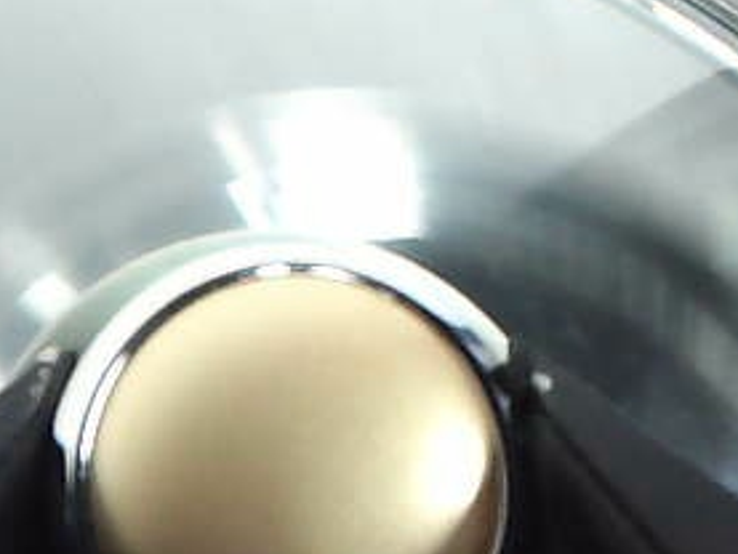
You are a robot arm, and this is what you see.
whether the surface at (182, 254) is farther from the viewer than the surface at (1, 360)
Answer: no
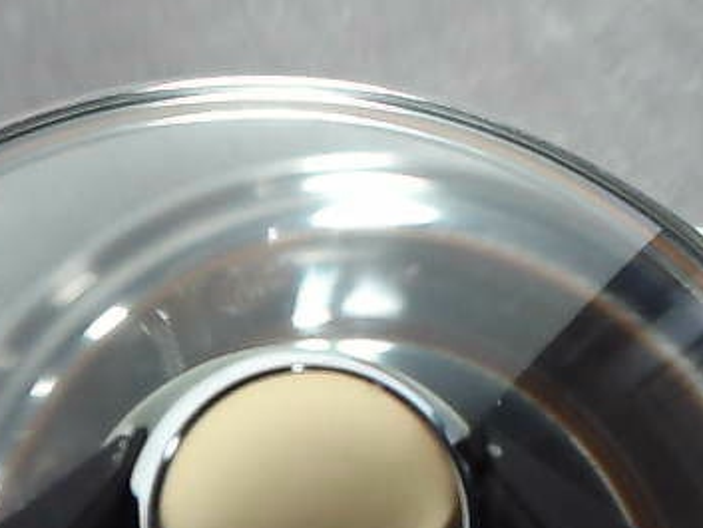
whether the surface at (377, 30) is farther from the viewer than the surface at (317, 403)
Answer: yes
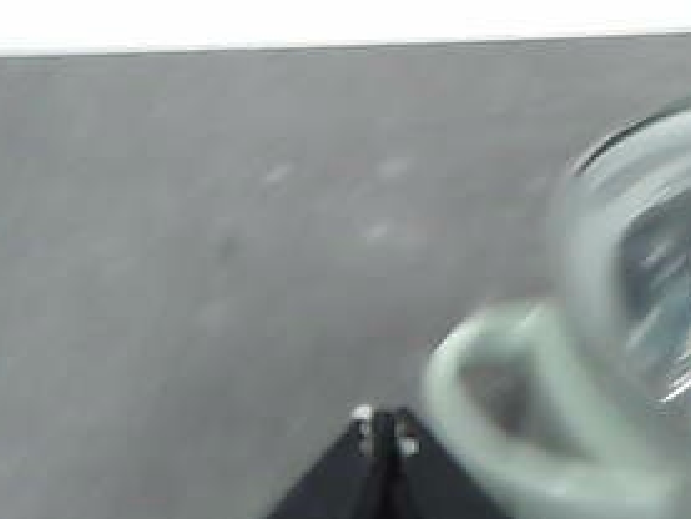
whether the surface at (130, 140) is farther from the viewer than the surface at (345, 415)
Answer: yes
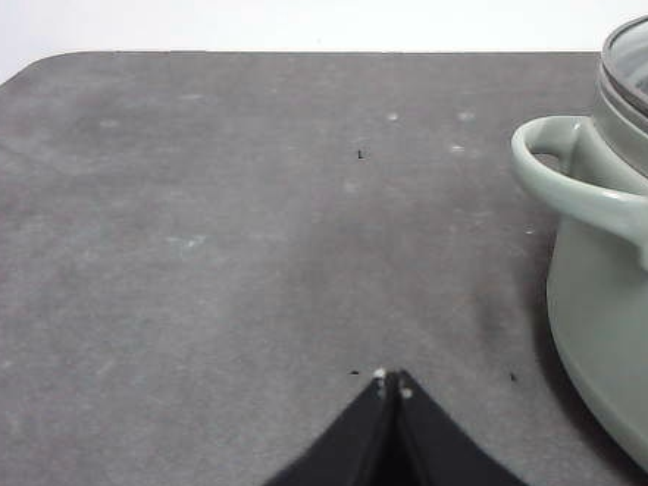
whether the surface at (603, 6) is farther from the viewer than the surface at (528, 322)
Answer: yes
